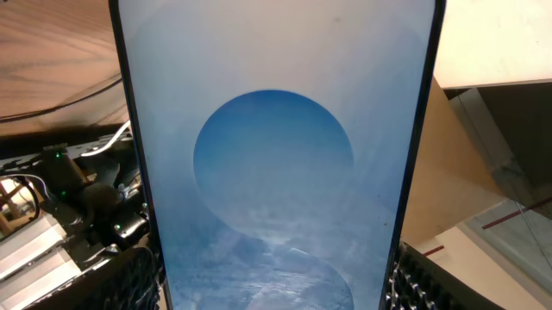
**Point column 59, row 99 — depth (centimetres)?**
Approximately 37.2 centimetres.

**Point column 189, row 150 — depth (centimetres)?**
Approximately 7.9 centimetres.

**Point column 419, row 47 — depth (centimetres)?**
Approximately 6.9 centimetres.

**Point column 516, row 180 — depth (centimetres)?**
Approximately 91.7 centimetres.

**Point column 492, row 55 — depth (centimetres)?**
Approximately 56.6 centimetres.

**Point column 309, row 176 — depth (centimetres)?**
Approximately 8.1 centimetres.

